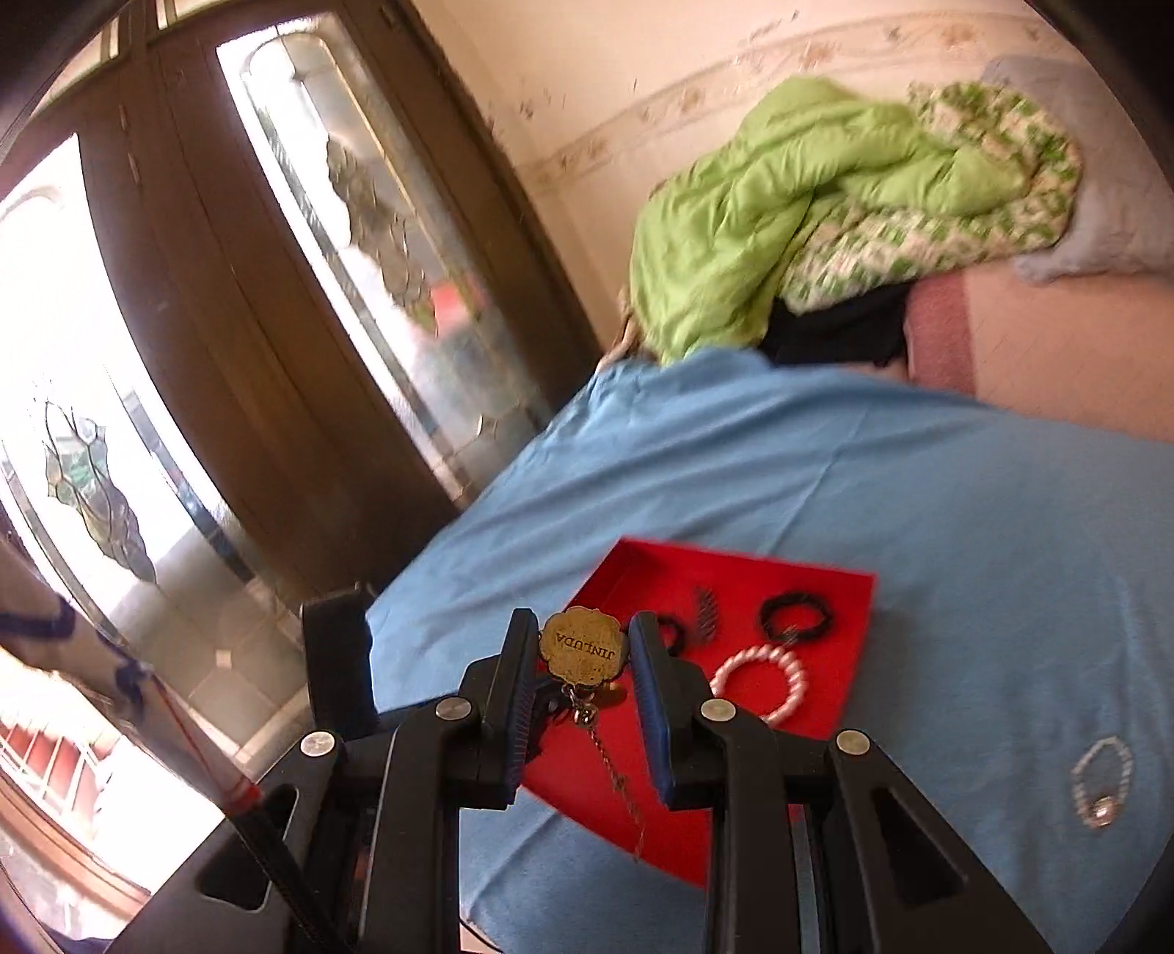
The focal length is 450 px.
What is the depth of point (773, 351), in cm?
62.0
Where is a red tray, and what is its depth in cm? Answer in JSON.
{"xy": [642, 574], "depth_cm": 41.4}
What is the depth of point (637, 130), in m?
0.757
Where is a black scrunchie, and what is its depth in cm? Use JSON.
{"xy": [797, 597], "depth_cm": 31.8}
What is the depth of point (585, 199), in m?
1.000
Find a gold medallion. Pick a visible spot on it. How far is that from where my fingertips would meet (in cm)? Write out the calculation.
Where the fingertips would meet: pixel (583, 629), depth ≈ 12.9 cm
Gold medallion: pixel (580, 643), depth ≈ 11.1 cm
Forward = object depth - fingertip depth = 11.1 - 12.9 = -1.8 cm
Right of the fingertips ≈ -0.1 cm
Down from the fingertips ≈ -0.1 cm
Distance = sqrt(forward^2 + right^2 + down^2) = sqrt((-1.8)^2 + (-0.1)^2 + (-0.1)^2) = 1.8 cm
